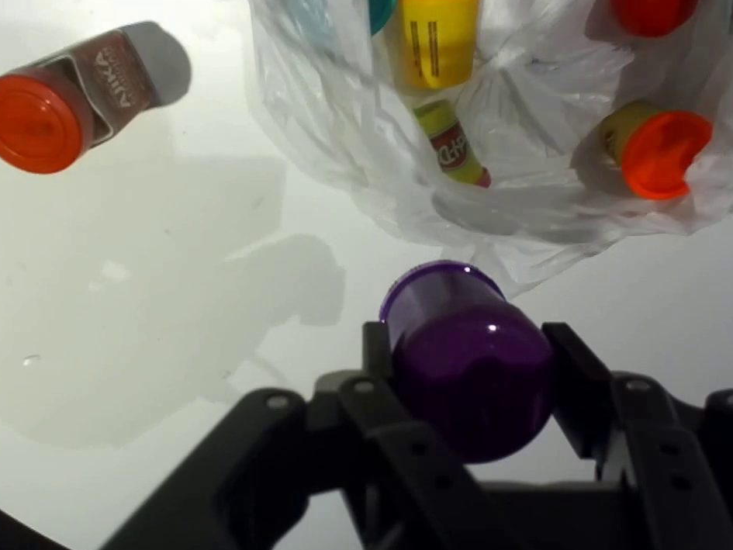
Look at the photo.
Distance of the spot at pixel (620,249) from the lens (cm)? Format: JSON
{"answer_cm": 41.7}
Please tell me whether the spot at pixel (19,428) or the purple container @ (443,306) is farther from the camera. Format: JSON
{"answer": "spot at pixel (19,428)"}
